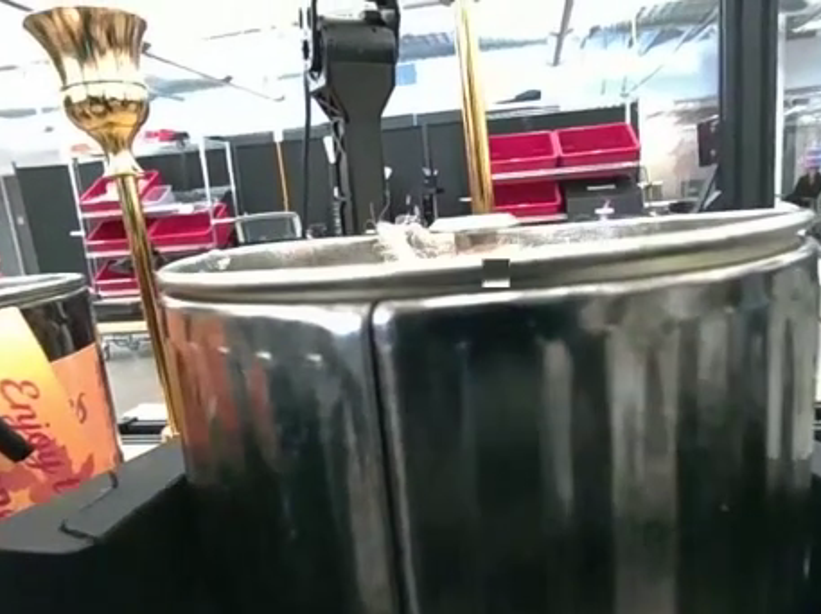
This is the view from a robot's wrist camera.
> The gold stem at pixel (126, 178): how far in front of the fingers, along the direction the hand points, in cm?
10
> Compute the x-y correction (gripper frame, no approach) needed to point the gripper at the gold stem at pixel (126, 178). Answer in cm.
11 to the left and 4 up
